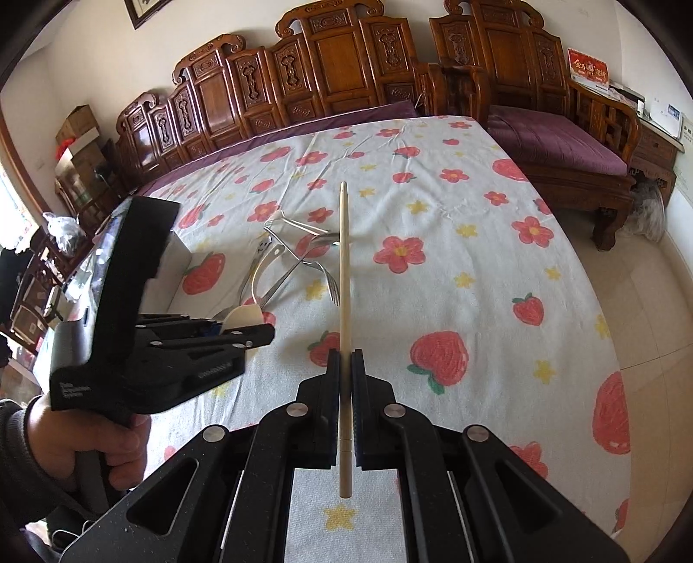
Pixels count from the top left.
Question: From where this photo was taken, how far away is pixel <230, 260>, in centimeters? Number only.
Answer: 34.9

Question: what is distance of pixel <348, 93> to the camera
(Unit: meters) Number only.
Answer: 0.992

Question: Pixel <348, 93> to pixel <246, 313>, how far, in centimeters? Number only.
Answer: 122.3

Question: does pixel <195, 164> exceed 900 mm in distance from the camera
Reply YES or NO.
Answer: YES

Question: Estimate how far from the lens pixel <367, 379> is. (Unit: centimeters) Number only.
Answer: 10.1

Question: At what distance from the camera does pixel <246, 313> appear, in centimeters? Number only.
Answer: 22.2

